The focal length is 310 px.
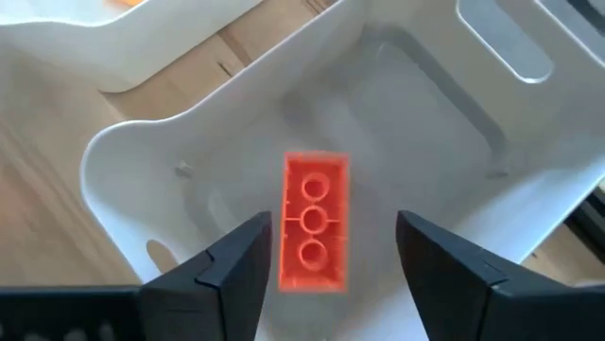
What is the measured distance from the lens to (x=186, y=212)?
0.185m

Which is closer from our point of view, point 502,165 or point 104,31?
point 104,31

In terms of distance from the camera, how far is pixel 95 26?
14.0 centimetres

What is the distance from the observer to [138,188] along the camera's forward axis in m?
0.134

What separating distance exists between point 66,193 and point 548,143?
0.276 m

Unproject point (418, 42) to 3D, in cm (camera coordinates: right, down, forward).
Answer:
(7.5, -8.8, 20.8)

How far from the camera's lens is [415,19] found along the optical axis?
0.196m

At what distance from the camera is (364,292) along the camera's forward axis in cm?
18.4

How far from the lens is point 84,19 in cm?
20.2

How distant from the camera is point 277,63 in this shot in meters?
0.159

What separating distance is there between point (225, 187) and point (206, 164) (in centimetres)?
1.9

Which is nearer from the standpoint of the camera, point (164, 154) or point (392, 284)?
point (164, 154)

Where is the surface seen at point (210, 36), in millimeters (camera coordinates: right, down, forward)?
(-66, -91, 206)

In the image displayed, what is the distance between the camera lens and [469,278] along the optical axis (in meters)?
0.065

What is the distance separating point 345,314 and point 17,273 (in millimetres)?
191

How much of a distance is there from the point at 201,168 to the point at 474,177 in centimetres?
17.5

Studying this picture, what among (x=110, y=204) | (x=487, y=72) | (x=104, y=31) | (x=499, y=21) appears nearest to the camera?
(x=110, y=204)
